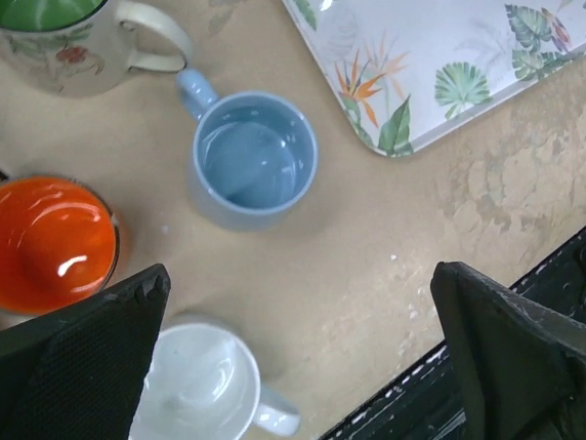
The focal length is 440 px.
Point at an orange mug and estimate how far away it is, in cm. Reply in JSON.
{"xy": [38, 245], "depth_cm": 33.0}
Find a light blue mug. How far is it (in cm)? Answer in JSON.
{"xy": [252, 163], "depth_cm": 39.3}
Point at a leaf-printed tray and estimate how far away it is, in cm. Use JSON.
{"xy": [440, 27], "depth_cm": 47.6}
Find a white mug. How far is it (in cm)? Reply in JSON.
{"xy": [204, 398], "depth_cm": 35.4}
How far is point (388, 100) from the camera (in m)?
0.446
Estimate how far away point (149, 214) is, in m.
0.366
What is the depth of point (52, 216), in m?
0.333
